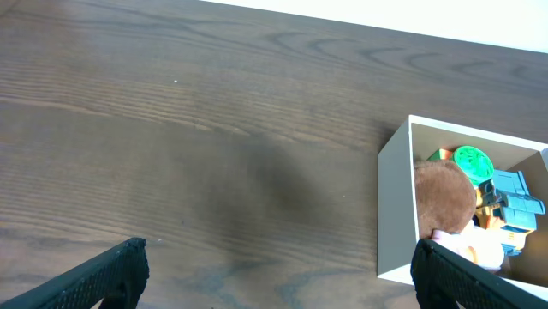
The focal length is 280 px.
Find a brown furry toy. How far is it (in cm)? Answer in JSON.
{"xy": [443, 189], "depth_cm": 31.3}
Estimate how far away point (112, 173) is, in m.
0.385
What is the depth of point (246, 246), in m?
0.352
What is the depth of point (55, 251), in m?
0.327
